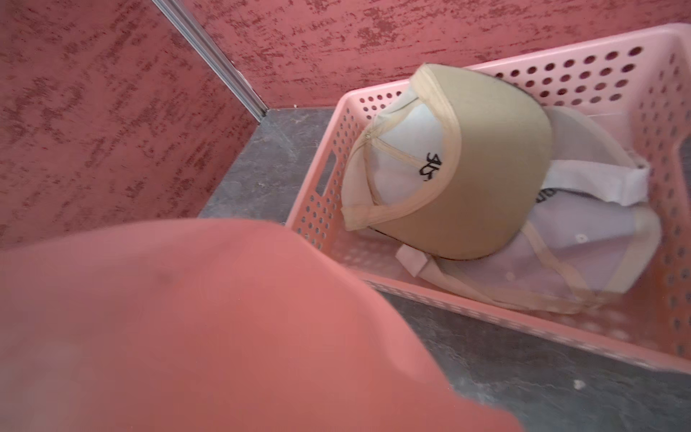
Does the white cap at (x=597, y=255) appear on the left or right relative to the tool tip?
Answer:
Right
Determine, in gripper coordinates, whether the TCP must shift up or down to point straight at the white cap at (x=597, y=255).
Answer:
Down
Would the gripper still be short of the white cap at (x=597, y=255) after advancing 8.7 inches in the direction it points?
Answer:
No
